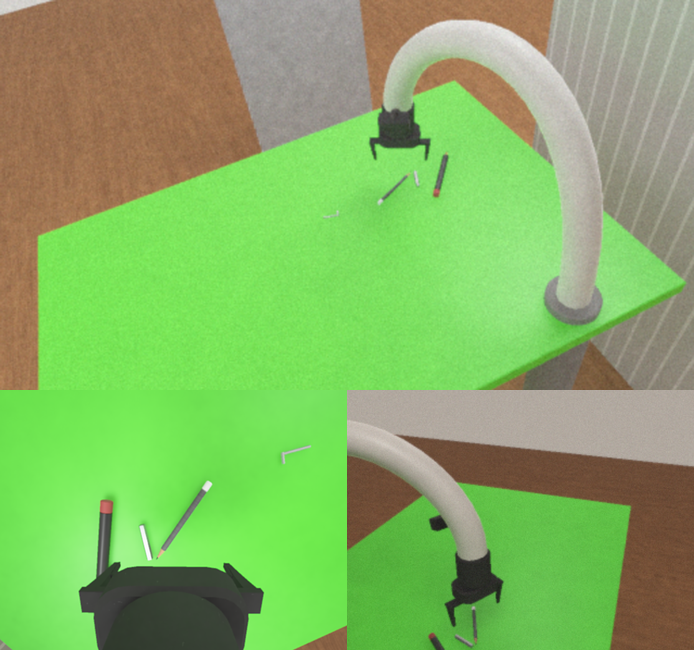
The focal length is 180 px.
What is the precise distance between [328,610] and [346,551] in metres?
0.097

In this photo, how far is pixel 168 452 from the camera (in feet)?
0.659

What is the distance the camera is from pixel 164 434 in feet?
0.643

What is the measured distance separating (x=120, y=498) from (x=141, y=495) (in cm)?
2.5

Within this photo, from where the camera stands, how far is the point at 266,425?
0.197 meters

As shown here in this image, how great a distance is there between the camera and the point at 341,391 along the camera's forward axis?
0.191 m

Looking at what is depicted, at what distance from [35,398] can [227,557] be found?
0.907 ft

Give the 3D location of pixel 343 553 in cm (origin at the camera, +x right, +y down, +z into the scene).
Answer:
(22.8, 4.5, 23.9)

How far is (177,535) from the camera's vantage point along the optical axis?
0.226m

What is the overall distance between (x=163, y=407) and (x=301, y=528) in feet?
0.720

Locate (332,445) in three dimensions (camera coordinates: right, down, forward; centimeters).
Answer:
(17.9, -8.4, 20.4)

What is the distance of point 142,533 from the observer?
216mm

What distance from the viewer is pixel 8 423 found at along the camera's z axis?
0.189m

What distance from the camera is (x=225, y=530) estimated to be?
22.6 centimetres

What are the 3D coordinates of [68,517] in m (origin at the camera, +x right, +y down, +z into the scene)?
(-0.127, -0.002, 0.216)

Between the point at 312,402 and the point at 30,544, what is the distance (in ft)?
1.183

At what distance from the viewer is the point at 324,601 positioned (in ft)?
0.846
